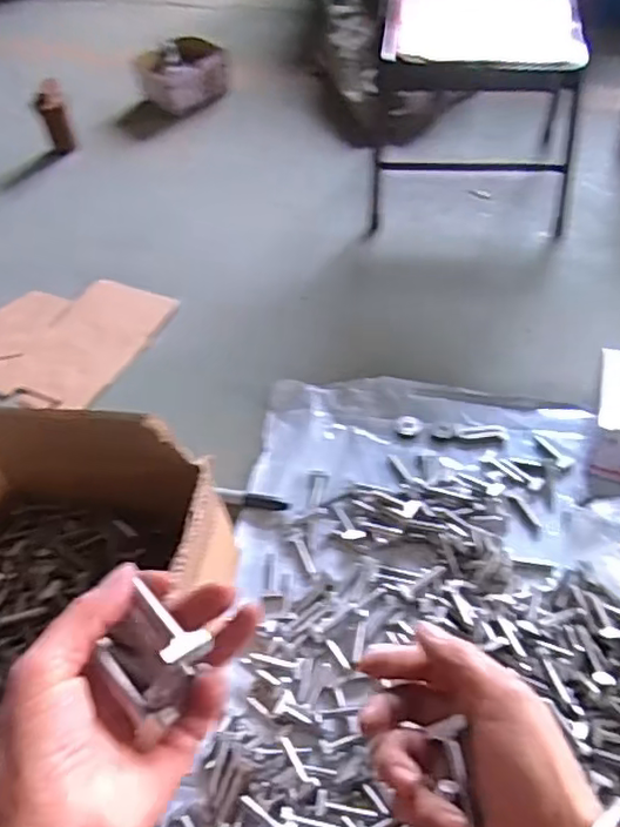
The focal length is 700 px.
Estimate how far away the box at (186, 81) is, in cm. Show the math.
Edge pixels: (143, 93), (227, 55)
Actual span ~ 19.7 cm
Apparent span = sqrt((227 - 143)**2 + (93 - 55)**2) = 92 px
Depth = focal length * actual span / apparent span = 700 * 19.7 / 92 = 149.9 cm
